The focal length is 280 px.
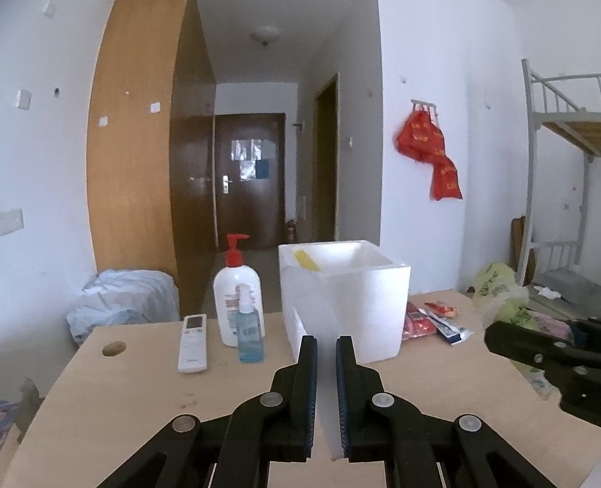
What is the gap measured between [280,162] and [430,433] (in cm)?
418.9

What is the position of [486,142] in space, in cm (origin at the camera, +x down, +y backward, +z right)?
(-83.4, -175.7, 141.0)

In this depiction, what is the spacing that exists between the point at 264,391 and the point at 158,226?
4.812 feet

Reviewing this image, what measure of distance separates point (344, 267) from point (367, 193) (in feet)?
4.731

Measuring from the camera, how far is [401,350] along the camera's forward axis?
446 millimetres

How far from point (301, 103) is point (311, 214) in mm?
1615

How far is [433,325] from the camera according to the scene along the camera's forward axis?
0.476 meters

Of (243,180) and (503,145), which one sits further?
(243,180)

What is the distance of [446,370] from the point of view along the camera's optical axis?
37.8cm

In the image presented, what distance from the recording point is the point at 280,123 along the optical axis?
3915mm

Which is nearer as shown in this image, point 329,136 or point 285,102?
point 329,136

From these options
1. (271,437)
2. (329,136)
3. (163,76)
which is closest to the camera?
(271,437)

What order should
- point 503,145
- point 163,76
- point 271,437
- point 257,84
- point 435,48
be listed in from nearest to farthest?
1. point 271,437
2. point 163,76
3. point 435,48
4. point 503,145
5. point 257,84

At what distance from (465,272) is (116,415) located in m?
2.287

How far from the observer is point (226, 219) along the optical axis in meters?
4.052

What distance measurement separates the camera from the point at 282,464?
238 mm

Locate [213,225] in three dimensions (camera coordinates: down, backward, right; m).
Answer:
(-0.266, -3.696, -1.175)

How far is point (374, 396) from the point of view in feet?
0.243

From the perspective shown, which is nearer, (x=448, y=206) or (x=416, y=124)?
(x=416, y=124)

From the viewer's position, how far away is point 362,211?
1.967m

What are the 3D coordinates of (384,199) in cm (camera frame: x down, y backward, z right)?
(-28.0, -169.0, 51.2)

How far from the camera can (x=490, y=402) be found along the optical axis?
0.288 m

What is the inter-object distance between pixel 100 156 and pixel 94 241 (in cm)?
53.2
